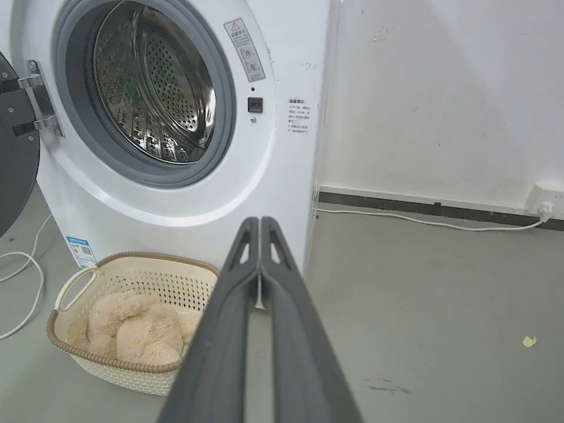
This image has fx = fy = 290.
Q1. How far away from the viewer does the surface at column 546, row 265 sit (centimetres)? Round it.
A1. 85 cm.

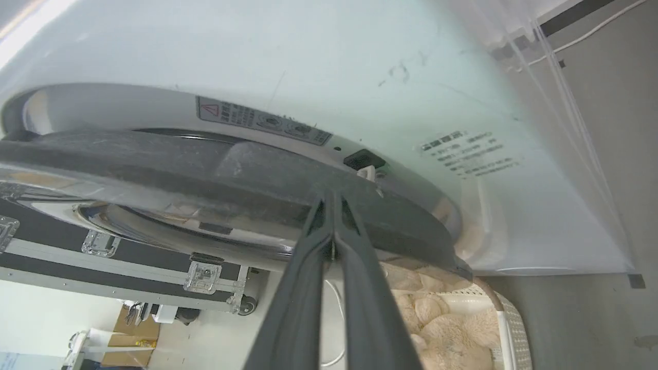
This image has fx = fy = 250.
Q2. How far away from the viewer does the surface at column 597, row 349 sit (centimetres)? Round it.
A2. 35 cm.

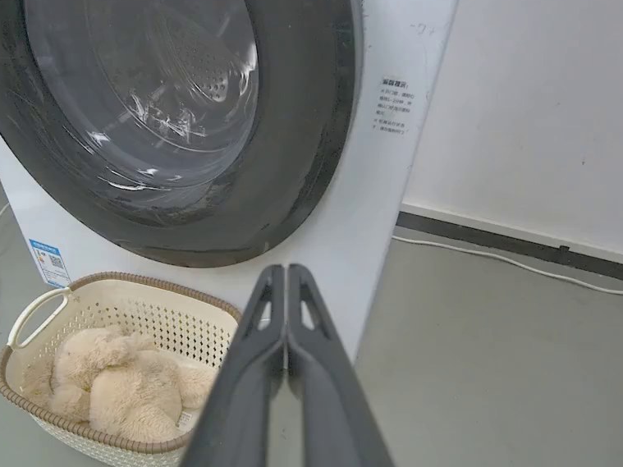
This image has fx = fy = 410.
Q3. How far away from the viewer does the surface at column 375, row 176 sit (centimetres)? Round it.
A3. 41 cm.

